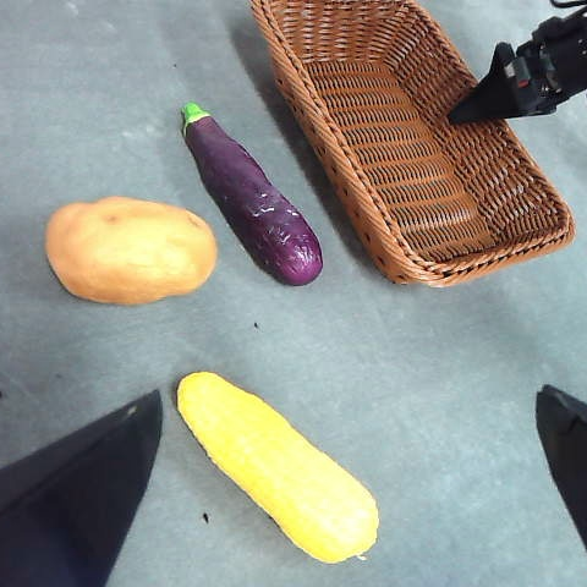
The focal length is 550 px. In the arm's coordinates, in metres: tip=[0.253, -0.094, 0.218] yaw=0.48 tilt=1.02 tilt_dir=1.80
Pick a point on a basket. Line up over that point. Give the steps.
Basket: at (477, 262)
Going straight down, the gripper lands at: (204, 558)
Offset right in the picture ≈ 0.148 m
Offset up in the picture ≈ 0.185 m
Picture right, in the arm's axes = (cos(yaw), sin(yaw)) = (cos(0.48), sin(0.48)) = (0.887, 0.462)
Picture up, in the arm's axes = (-sin(yaw), cos(yaw)) = (-0.462, 0.887)
Move = offset right × picture right + offset up × picture up = 0.148 × (0.887, 0.462) + 0.185 × (-0.462, 0.887) = (0.046, 0.232) m
Target = tip + move = (0.253, -0.094) + (0.046, 0.232) = (0.299, 0.138) m
Length of the move = √(0.046² + 0.232²) = 0.237 m
Lined up before the move (within 0.02 m)? 0.237 ≥ 0.02, so no
